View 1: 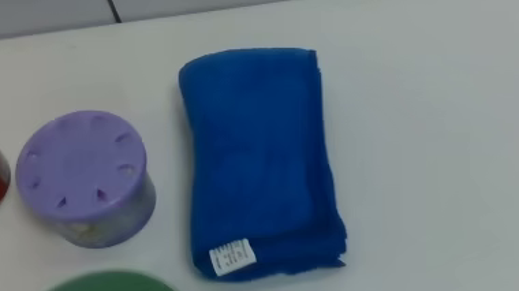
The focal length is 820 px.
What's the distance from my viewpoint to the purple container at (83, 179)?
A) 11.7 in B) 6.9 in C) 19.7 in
C
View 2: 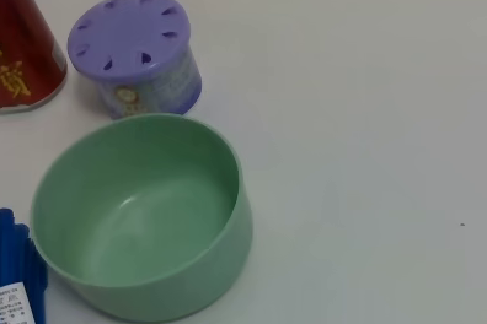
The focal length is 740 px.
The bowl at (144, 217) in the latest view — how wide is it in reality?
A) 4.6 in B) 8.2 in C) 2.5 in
A
